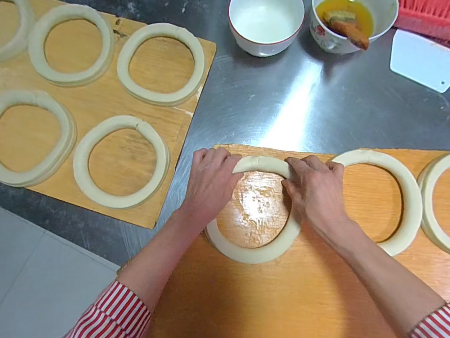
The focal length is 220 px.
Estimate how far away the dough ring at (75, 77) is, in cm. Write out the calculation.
Edges: (27, 44), (113, 44)
Real span ≈ 18.0 cm
Span in the image = 113 - 27 = 86 px
Depth = focal length × real span / span in the image = 220 × 18.0 / 86 = 46.0 cm
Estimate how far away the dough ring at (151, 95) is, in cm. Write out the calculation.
Edges: (116, 64), (204, 64)
Real span ≈ 18.0 cm
Span in the image = 204 - 116 = 88 px
Depth = focal length × real span / span in the image = 220 × 18.0 / 88 = 45.0 cm
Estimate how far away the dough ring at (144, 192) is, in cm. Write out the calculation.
Edges: (72, 162), (169, 162)
Real span ≈ 18.3 cm
Span in the image = 169 - 72 = 97 px
Depth = focal length × real span / span in the image = 220 × 18.3 / 97 = 41.5 cm
